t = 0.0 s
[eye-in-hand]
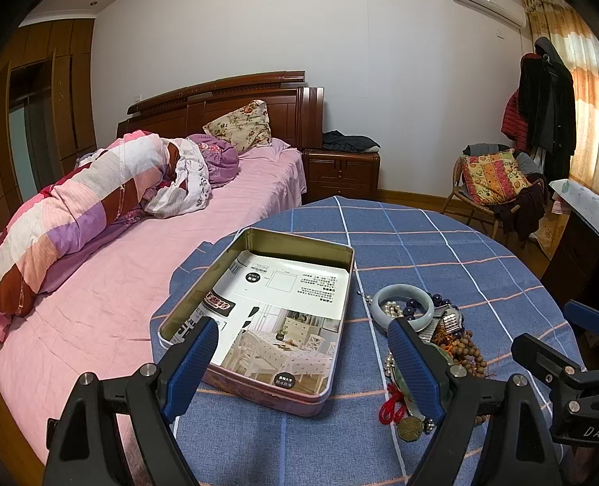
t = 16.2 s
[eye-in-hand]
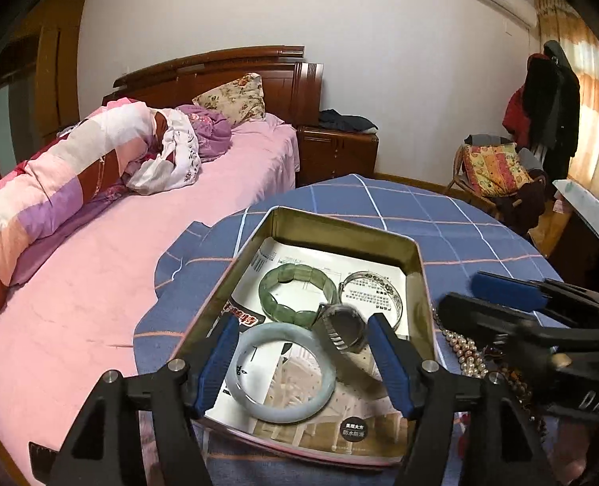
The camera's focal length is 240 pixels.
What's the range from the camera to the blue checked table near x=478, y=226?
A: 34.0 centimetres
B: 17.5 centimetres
A
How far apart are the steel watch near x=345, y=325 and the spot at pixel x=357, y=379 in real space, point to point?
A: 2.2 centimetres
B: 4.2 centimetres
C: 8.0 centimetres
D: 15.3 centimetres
B
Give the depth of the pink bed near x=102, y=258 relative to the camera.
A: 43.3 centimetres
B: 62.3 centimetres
A
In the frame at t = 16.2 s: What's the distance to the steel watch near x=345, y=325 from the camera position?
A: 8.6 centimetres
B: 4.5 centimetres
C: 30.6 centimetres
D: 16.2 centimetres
D
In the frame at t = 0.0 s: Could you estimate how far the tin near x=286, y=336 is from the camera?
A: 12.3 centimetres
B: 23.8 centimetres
B
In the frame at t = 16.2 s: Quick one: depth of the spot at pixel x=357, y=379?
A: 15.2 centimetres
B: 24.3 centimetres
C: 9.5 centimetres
A
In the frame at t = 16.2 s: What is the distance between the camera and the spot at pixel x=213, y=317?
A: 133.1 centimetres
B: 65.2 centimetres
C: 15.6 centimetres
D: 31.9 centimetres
C
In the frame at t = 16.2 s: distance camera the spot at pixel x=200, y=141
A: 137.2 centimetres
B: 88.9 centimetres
B
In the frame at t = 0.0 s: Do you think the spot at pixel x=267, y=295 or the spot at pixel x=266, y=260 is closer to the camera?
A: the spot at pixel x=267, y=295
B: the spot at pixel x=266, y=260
A
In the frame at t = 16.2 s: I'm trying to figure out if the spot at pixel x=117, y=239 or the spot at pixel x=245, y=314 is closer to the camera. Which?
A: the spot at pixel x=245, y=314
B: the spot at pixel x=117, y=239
A
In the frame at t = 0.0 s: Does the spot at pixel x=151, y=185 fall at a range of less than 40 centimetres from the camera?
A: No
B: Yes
A
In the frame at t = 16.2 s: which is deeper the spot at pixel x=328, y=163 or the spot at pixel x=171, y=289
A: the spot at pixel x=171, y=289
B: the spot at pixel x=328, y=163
B
